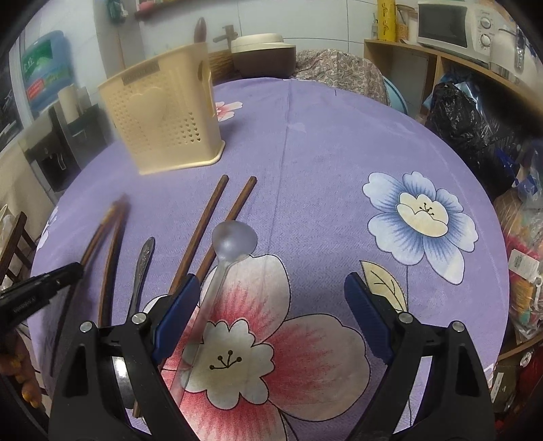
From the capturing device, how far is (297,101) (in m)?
0.386

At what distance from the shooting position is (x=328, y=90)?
0.430 meters

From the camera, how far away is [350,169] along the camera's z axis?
22.3cm

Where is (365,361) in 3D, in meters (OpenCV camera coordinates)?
(0.059, 0.090, 0.100)

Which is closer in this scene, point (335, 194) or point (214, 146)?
point (335, 194)

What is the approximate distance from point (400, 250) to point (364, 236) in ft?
0.114

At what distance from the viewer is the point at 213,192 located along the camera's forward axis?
218 millimetres

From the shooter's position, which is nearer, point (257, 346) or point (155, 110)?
point (257, 346)

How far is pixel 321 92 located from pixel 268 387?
20.73 inches

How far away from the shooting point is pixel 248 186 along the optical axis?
0.211m

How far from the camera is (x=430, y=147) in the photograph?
25.0 cm

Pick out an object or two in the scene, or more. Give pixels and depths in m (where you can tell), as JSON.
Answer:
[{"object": "clear spoon", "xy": [224, 258]}, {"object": "table", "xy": [339, 142], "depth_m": 0.265}]

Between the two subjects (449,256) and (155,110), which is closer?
(449,256)

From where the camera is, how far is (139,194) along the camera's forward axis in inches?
9.09

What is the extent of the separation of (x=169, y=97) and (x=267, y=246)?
7.51 inches

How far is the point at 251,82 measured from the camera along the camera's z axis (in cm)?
49.0

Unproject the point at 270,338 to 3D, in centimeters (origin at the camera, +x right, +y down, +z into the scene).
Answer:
(-0.1, 7.7, 11.8)

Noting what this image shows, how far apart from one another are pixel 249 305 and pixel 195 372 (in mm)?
63
